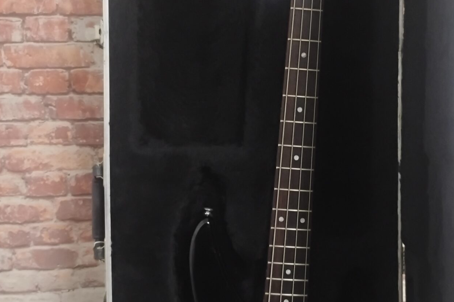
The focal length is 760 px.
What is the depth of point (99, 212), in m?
1.02
